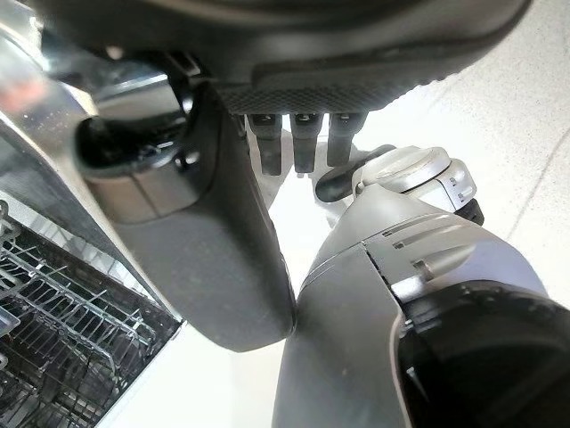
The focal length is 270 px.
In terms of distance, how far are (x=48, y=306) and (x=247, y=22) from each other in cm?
70.0

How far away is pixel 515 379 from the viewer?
2.38 inches

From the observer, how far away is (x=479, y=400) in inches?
2.44

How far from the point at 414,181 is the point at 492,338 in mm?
201

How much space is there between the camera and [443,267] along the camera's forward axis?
98 millimetres

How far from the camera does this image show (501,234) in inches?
25.02

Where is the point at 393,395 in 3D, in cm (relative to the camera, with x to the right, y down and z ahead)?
(2.8, 4.4, 7.0)

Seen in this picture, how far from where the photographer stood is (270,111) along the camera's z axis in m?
0.07

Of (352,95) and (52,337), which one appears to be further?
(52,337)

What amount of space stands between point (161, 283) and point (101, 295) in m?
0.60

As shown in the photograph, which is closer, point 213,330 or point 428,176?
point 213,330

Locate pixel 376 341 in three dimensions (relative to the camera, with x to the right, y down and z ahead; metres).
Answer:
(0.027, 0.035, 0.082)

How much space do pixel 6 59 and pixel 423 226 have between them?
21.0cm

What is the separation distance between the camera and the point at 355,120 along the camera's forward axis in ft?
0.37

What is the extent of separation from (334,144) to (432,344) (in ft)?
0.32

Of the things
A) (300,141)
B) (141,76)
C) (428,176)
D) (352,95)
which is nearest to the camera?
(141,76)

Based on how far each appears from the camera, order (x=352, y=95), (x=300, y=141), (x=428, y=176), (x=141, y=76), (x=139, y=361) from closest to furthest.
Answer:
1. (x=141, y=76)
2. (x=352, y=95)
3. (x=300, y=141)
4. (x=428, y=176)
5. (x=139, y=361)

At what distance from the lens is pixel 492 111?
597 millimetres

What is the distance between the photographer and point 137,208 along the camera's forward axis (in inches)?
1.85

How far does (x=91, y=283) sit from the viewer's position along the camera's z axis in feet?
1.78

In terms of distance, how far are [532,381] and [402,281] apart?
0.04m

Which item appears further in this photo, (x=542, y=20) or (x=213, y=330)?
(x=542, y=20)

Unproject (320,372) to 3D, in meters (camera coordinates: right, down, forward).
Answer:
(0.012, 0.049, 0.089)
